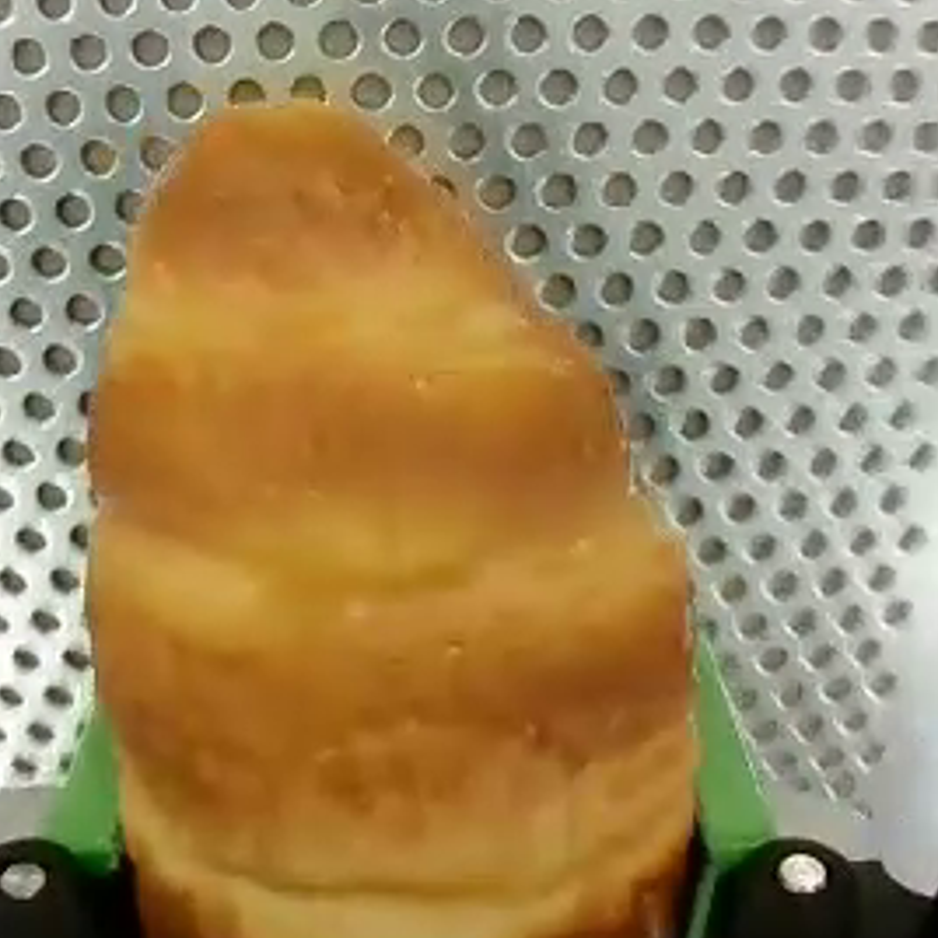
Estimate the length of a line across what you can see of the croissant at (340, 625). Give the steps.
Physical span ≈ 5.0 cm
Edge pixels: (97, 635), (688, 611)
Apparent span = √((688 - 97)² + (635 - 611)²) = 591 px
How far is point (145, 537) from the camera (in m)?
0.103
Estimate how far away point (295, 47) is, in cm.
15.8
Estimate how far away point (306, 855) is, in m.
0.095
